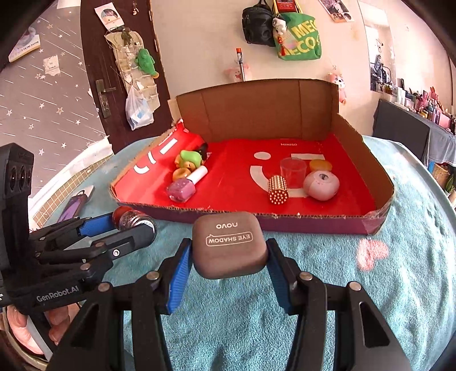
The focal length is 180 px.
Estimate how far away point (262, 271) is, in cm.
15.5
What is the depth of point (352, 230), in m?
0.151
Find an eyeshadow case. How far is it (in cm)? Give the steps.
Pixel: (229, 245)
Edges: (192, 249), (265, 242)
Apparent size = √((265 - 192)² + (249 - 242)²) = 73 px
Actual size ≈ 4.5 cm
Distance from the camera = focal length × actual size / apparent size = 180 × 4.5 / 73 = 11.1 cm
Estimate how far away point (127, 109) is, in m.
0.893
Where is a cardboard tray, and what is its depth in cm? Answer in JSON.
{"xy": [285, 221], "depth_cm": 15.8}
